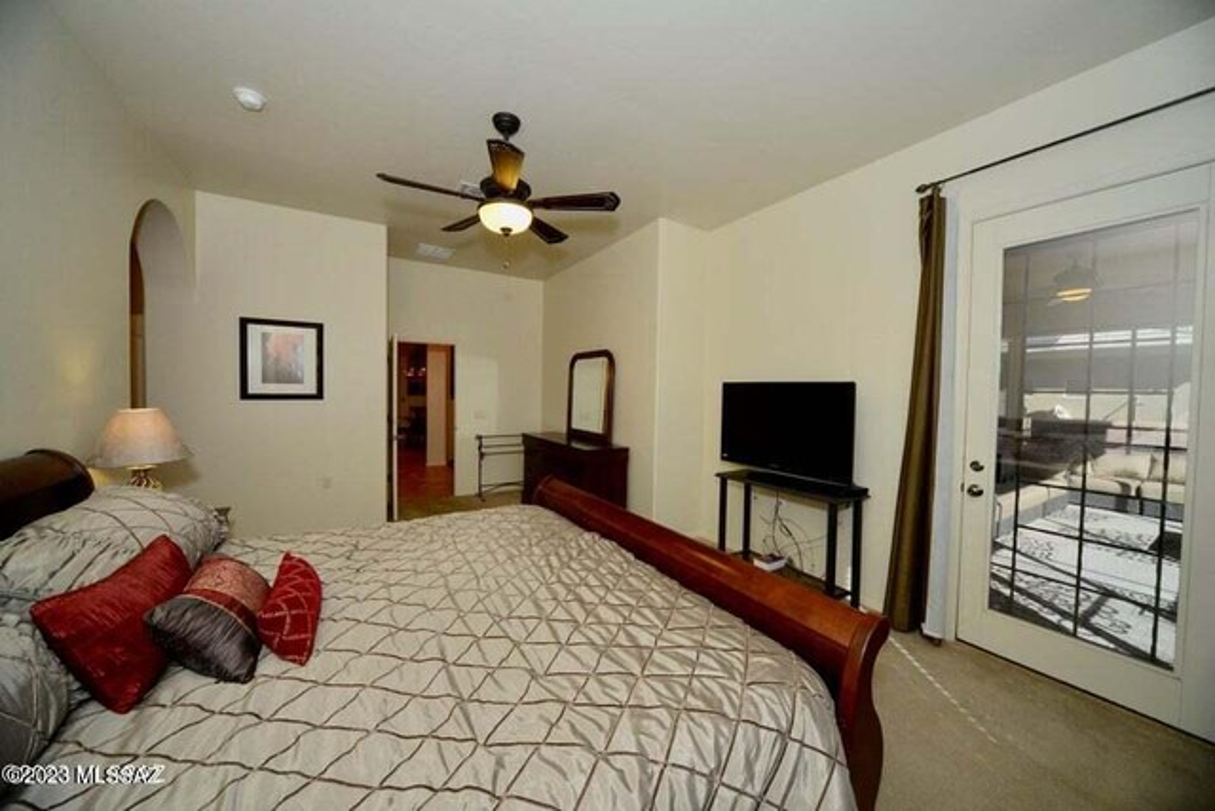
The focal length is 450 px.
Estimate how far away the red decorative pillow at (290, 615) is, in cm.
132.5
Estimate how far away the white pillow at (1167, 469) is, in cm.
192.0
